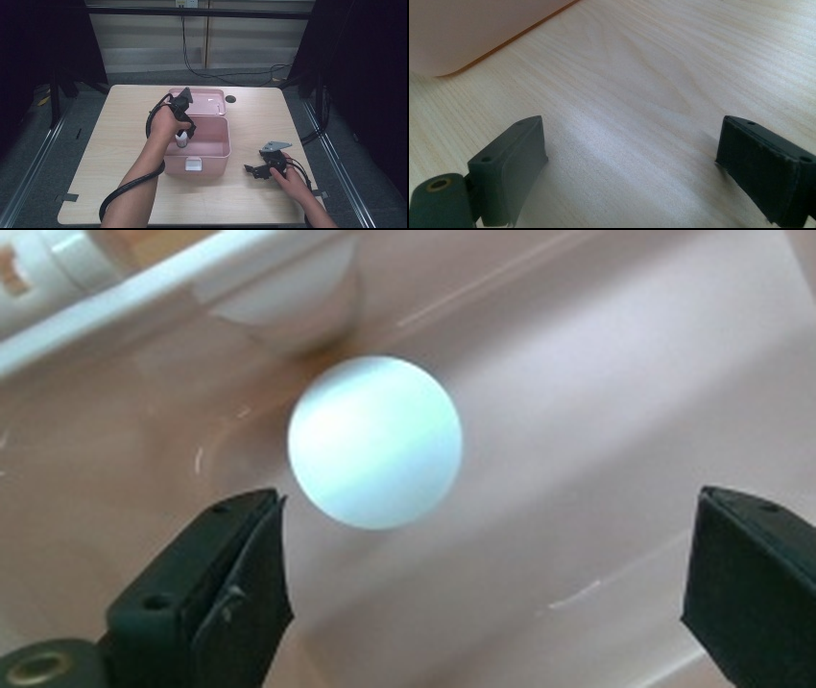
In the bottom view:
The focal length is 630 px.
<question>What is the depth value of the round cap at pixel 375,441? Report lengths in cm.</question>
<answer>about 14.2 centimeters</answer>
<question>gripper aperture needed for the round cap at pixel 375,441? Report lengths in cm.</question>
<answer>about 4.0 centimeters</answer>
